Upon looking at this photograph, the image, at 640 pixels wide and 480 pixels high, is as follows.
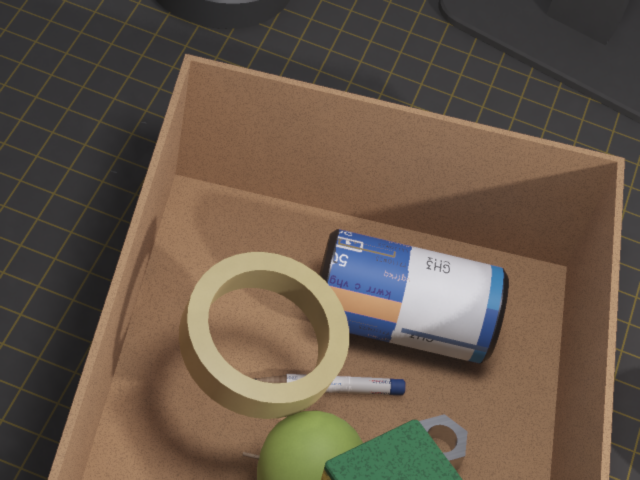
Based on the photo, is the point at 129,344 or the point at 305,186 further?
the point at 305,186

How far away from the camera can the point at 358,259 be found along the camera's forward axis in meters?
0.977

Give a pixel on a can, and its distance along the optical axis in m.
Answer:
(416,295), 0.973 m

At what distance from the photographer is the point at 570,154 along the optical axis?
0.999 meters

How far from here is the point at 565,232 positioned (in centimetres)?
105.9

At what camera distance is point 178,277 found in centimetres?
102.5

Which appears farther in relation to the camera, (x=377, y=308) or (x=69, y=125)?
(x=69, y=125)

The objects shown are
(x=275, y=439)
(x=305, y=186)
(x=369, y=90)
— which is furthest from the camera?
(x=369, y=90)

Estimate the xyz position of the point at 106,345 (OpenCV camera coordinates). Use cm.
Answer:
(-12.5, 6.2, 87.8)

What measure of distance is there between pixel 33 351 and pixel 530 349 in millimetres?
337

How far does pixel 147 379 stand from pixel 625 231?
38.4 cm

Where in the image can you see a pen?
(351,384)

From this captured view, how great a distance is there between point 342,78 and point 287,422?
0.363 metres

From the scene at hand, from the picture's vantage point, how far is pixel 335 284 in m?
0.972

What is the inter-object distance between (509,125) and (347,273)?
261 mm

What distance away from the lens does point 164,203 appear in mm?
1046

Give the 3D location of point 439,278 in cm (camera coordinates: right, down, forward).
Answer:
(7.8, 2.5, 97.8)

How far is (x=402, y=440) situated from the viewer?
869 mm

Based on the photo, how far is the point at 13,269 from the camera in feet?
3.317
